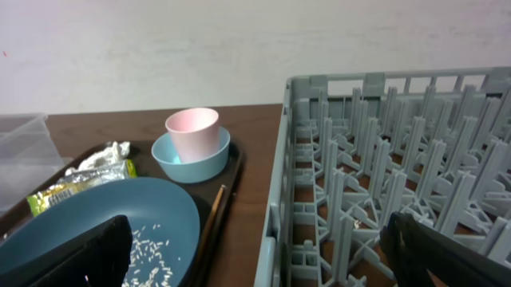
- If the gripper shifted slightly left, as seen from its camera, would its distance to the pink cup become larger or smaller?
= smaller
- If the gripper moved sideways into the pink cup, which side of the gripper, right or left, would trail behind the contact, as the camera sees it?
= right
